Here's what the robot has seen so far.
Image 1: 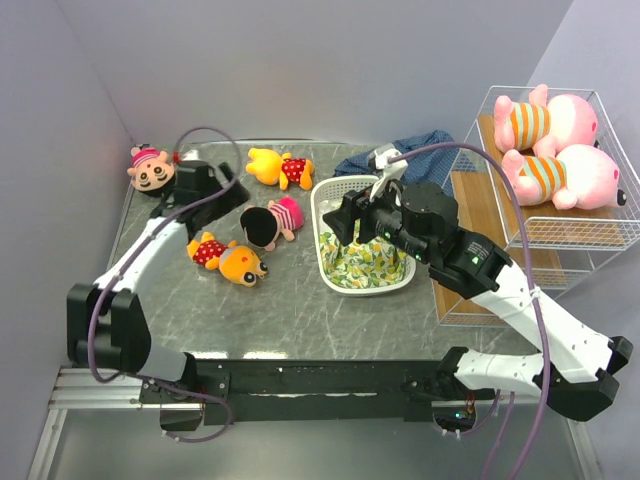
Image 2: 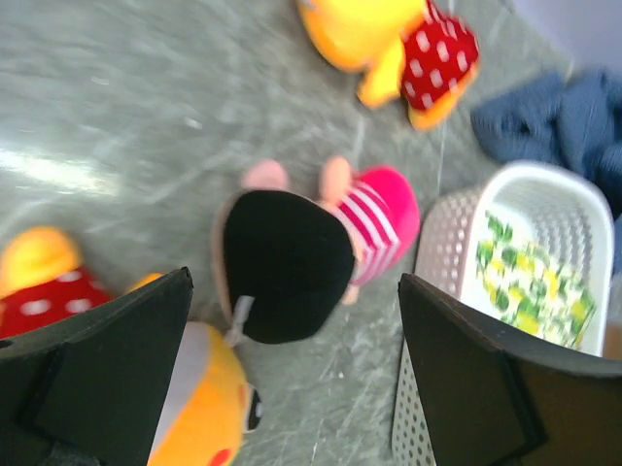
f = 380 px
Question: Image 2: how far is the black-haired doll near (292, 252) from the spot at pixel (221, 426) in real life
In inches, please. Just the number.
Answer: 4.4

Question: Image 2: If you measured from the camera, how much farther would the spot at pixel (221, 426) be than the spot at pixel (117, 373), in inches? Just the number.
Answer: 5.1

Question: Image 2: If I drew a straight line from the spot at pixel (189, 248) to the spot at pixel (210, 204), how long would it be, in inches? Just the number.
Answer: 1.4

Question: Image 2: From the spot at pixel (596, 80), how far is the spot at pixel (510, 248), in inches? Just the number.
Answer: 11.9

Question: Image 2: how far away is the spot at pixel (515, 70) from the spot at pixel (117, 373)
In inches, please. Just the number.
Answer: 20.7

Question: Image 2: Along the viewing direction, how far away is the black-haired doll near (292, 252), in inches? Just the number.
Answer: 8.8

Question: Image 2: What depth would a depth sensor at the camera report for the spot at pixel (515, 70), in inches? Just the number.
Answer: 18.0

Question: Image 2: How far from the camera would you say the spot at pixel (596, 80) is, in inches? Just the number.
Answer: 20.0

